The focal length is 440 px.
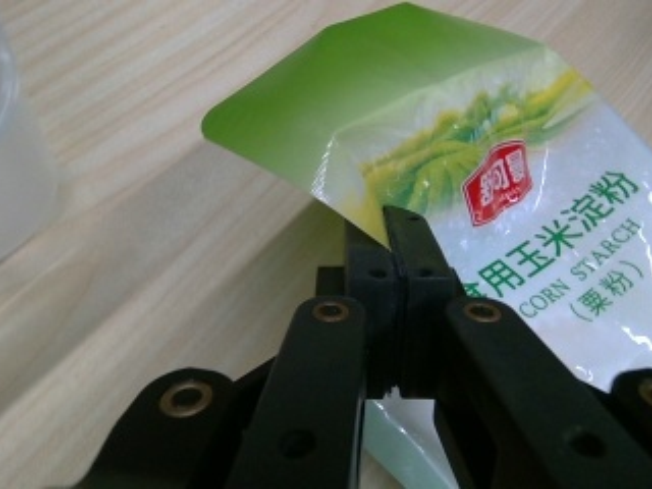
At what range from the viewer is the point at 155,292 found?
0.429 feet

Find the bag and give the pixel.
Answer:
[538, 204]

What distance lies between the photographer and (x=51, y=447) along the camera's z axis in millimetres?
114

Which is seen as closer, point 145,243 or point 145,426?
point 145,426

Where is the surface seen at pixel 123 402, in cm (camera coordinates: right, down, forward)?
(-5.4, 4.2, 12.0)

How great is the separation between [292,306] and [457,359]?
74 millimetres

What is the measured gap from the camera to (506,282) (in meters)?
0.140

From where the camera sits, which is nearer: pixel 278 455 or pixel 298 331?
pixel 278 455

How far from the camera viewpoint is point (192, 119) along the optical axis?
5.97 inches

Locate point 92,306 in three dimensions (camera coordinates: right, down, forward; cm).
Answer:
(-6.5, 1.7, 12.6)

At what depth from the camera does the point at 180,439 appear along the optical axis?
0.179 ft

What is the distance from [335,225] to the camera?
14.9 cm

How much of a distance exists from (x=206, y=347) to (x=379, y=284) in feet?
0.223

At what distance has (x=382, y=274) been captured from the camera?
85 mm

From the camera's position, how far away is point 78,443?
0.377 ft

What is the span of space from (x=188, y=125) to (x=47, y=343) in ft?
0.256

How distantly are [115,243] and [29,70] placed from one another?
6.6cm

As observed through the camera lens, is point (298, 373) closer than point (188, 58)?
Yes
